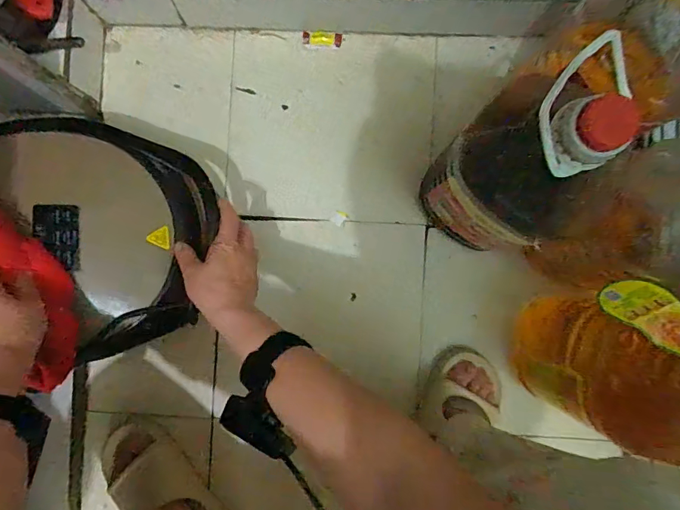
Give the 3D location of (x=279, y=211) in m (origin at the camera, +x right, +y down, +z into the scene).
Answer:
(-0.090, -0.064, 0.659)

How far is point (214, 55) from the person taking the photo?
67.3 cm

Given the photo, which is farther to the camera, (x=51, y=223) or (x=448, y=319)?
(x=448, y=319)

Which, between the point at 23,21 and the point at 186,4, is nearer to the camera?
the point at 23,21

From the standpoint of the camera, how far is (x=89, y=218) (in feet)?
1.753

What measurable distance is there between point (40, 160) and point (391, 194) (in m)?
0.462

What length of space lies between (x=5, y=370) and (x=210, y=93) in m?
0.455

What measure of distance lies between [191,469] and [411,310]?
1.311ft

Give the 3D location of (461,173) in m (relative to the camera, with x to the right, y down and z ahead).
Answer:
(0.127, -0.085, 0.472)

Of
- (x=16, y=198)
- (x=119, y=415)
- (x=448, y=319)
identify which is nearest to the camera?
(x=16, y=198)

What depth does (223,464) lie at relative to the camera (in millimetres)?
657

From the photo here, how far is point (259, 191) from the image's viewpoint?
2.167 ft

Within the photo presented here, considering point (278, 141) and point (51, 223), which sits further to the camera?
point (278, 141)

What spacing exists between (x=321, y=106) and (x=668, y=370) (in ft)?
1.757

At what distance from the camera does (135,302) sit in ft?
1.796

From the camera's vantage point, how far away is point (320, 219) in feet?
2.167

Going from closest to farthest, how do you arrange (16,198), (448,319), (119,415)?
(16,198), (119,415), (448,319)

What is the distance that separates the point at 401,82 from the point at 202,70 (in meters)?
0.301

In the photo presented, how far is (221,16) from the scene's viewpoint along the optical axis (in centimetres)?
66.8

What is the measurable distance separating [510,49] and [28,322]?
0.714 m

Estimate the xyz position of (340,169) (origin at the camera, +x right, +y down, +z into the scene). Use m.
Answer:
(0.000, -0.131, 0.685)

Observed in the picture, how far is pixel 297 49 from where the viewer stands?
670 mm

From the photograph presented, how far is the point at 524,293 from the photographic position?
0.753m
